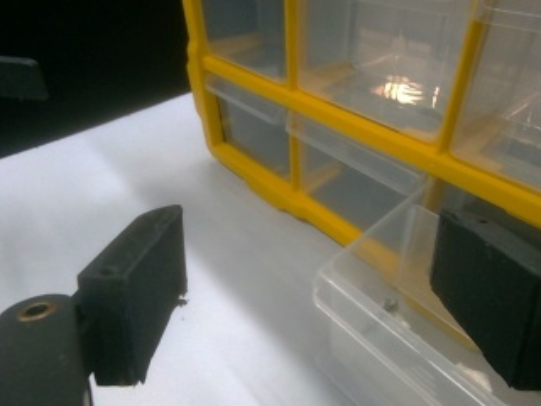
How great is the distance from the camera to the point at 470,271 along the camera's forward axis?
0.09m

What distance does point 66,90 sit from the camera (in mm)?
463

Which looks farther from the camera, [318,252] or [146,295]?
[318,252]

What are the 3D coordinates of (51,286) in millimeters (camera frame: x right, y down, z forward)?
(-176, 67, 295)

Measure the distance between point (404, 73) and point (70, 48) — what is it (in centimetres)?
41.9

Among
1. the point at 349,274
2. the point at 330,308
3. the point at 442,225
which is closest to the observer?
the point at 442,225

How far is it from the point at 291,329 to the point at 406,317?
0.08 metres

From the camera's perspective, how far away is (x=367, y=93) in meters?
0.22

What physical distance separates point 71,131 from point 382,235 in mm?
451

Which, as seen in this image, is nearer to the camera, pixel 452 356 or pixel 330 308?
pixel 330 308

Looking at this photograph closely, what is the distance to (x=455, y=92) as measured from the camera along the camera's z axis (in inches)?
6.81

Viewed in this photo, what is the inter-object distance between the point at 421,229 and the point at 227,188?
21.9 cm

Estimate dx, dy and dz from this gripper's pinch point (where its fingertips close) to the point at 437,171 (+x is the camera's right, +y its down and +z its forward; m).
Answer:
(0.080, -0.025, 0.084)

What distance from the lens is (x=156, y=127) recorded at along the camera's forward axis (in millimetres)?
482

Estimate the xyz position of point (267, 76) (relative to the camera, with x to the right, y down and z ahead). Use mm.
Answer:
(-2, -97, 283)

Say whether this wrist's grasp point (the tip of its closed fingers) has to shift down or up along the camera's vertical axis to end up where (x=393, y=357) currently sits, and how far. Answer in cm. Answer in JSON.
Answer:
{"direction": "down", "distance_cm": 4.9}

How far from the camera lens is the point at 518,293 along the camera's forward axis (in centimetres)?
7.0

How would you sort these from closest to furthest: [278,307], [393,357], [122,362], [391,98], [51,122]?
[122,362] < [393,357] < [391,98] < [278,307] < [51,122]

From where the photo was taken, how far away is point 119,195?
0.38 meters

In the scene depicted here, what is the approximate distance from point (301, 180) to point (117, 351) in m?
0.26

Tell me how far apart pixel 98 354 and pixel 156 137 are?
1.392 feet

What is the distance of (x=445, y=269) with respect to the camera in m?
0.10

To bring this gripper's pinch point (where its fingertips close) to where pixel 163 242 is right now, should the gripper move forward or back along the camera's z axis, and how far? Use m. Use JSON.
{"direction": "back", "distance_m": 0.029}

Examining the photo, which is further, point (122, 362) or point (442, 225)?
point (442, 225)

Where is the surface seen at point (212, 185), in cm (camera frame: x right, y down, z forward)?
(-6.0, -1.8, 38.1)

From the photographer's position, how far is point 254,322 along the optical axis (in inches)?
10.17

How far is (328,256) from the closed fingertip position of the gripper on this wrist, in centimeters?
19.4
